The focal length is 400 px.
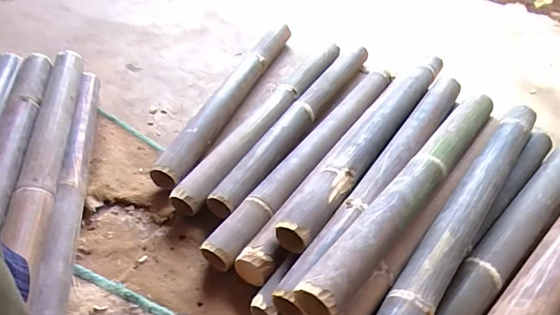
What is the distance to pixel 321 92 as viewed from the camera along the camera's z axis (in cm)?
95.9

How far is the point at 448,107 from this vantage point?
0.853m

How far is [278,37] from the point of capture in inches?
44.06

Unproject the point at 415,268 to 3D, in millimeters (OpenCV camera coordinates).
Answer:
(187, 153, 556)

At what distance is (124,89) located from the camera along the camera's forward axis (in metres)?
1.009

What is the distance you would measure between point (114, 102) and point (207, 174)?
0.407m

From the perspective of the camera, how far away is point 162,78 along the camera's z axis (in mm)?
1079

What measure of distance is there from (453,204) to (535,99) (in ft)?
2.013

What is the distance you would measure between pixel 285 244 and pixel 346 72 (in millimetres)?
579

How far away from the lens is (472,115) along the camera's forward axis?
2.634 feet

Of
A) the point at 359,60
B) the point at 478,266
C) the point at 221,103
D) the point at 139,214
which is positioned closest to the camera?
the point at 478,266

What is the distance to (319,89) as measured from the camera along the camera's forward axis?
968mm

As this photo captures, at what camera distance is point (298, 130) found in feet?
2.840

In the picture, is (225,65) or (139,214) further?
(225,65)

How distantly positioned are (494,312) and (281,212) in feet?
1.122

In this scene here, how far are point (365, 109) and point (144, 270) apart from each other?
576mm

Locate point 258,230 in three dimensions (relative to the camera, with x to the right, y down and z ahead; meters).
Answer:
(-0.036, 0.122, 0.678)

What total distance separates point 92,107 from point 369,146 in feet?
1.953

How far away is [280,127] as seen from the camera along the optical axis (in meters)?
0.855

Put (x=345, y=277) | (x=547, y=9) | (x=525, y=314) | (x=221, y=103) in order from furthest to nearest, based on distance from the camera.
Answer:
(x=547, y=9)
(x=221, y=103)
(x=525, y=314)
(x=345, y=277)

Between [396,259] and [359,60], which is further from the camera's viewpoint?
[359,60]

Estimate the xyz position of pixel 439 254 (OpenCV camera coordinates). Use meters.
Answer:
(0.223, 0.135, 0.564)

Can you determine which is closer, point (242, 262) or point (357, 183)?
point (242, 262)
